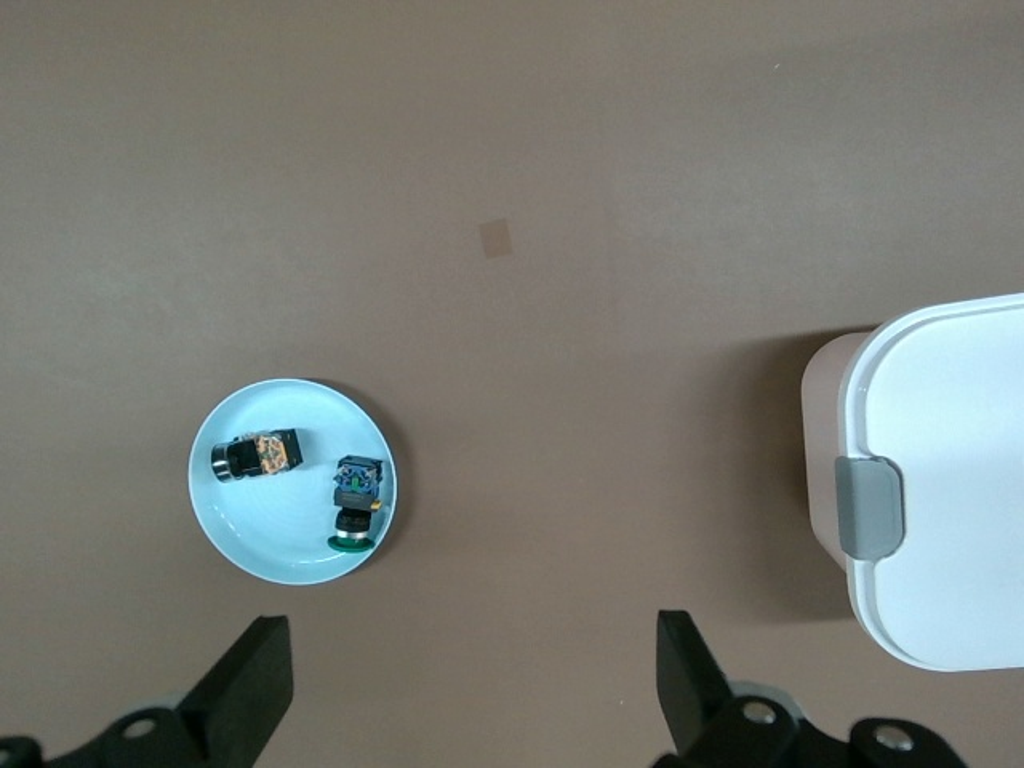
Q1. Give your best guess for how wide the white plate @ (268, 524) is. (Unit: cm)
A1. 18.3

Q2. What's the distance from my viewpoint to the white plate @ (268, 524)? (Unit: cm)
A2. 55.8

